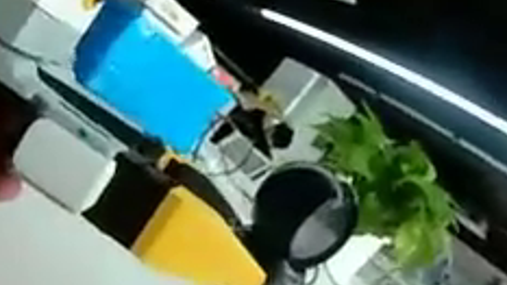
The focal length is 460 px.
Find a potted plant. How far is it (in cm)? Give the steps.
Position in the image: (405, 207)
Edges: (353, 113), (428, 263)
Size in pixels = √((428 - 353)² + (263 - 113)²) = 168 px
True size ≈ 33.5 cm
Distance = focal length × true size / size in pixels = 460 × 33.5 / 168 = 91.7 cm
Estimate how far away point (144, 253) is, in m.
0.149
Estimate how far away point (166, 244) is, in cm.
15.1
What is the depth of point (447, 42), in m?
3.657
